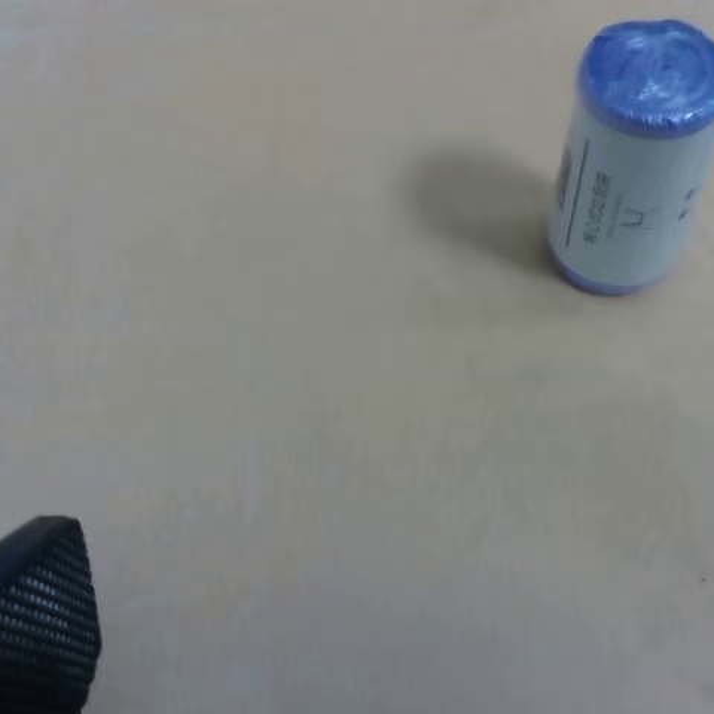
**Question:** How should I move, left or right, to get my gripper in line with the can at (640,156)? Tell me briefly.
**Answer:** Right for the can at (640,156).

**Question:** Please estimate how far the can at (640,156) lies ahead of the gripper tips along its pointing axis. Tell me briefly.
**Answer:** Roughly 277 millimetres.

